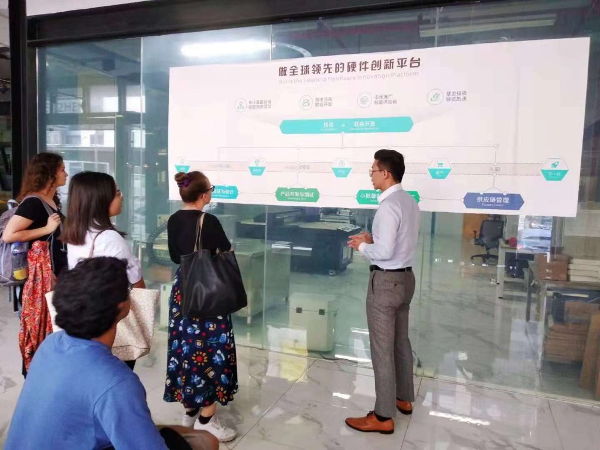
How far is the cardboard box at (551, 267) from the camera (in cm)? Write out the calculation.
Endpoints: (533, 266), (568, 266)
Real size: about 22.9 cm
Apparent size = 568 - 533 = 35 px
Focal length: about 450 px
Distance from the camera = focal length * real size / apparent size = 450 * 22.9 / 35 = 294.4 cm
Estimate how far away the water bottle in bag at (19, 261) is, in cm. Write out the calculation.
Endpoints: (19, 242), (19, 281)
Real size: about 21.8 cm
Apparent size = 281 - 242 = 39 px
Distance from the camera = focal length * real size / apparent size = 450 * 21.8 / 39 = 251.5 cm
